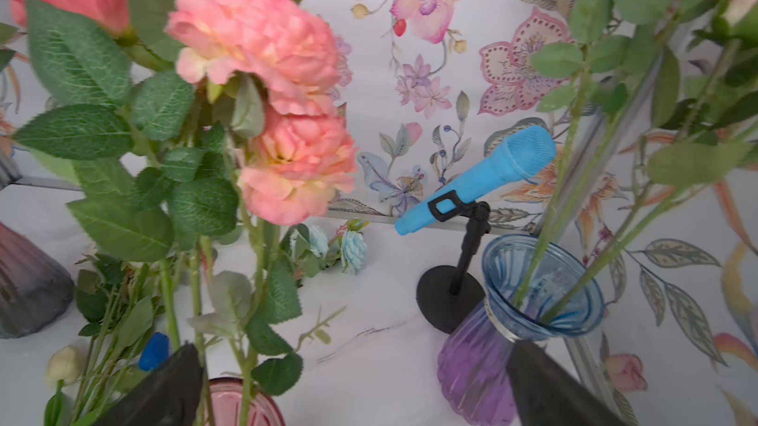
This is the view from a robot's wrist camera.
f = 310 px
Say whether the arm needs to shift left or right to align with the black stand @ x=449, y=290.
Right

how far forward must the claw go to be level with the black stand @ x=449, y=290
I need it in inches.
About 12.6 in

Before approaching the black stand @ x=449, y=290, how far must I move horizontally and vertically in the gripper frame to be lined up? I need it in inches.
5.9 in to the right, 10.7 in down

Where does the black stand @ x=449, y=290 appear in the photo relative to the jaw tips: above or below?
Above

